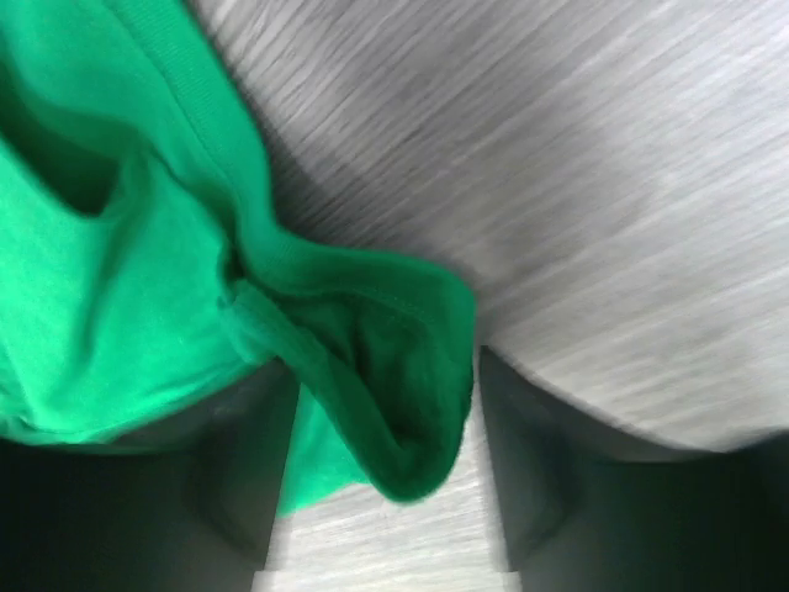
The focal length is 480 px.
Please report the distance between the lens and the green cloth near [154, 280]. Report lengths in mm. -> 158 mm
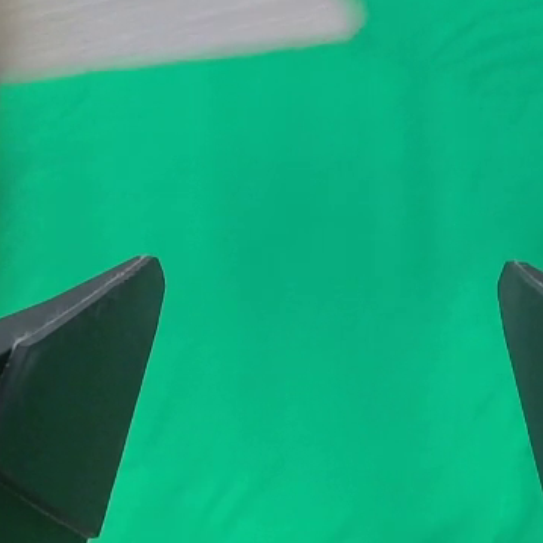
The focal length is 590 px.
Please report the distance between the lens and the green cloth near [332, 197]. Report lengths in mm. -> 449 mm
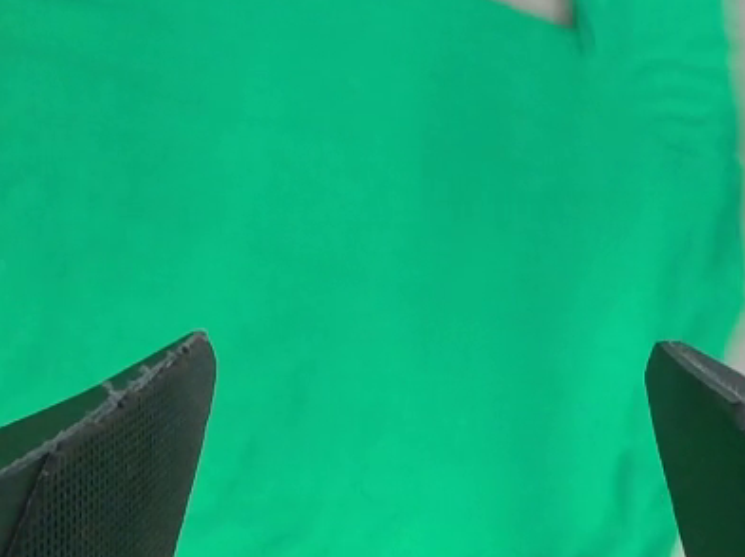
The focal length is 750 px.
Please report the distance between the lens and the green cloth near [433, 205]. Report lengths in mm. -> 465 mm
